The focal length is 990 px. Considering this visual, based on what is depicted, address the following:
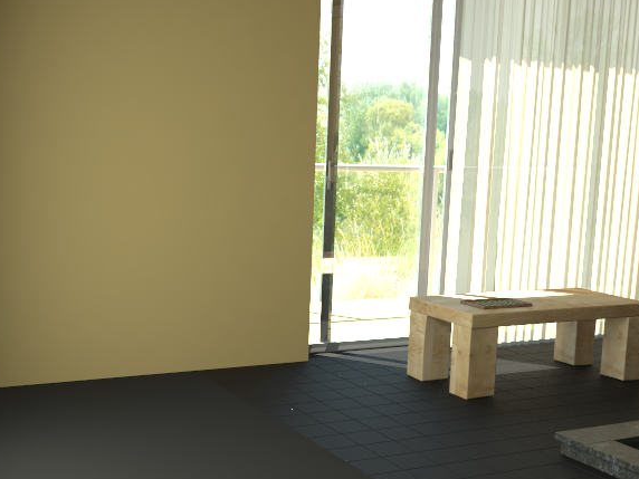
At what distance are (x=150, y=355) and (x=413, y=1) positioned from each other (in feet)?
7.85

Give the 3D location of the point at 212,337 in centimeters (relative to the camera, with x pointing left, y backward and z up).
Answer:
(53, -493, -49)

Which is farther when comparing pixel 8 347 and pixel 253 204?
pixel 253 204

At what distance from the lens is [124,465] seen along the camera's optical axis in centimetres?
348

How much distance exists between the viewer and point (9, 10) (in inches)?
170

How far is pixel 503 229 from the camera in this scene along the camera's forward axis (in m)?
5.70

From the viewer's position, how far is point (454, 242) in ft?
18.1

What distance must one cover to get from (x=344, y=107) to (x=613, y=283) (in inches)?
83.4

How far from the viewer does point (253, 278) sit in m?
5.00

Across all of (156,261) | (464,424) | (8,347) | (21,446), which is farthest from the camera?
(156,261)

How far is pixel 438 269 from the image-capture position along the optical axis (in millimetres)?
5796

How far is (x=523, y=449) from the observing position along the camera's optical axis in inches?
151

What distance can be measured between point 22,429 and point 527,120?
3.31m

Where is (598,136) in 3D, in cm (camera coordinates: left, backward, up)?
(-166, -597, 61)

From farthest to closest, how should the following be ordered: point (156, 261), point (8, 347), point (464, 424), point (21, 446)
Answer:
point (156, 261) → point (8, 347) → point (464, 424) → point (21, 446)

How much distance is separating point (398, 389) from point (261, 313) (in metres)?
0.83

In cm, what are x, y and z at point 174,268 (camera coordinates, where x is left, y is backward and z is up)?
(70, -480, -14)

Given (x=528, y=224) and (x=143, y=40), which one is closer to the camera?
(x=143, y=40)

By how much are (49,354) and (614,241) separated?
3.47 metres

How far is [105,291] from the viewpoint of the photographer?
15.2 ft

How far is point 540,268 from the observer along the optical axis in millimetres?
5843

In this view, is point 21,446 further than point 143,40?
No

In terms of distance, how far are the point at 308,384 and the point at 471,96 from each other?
189 centimetres
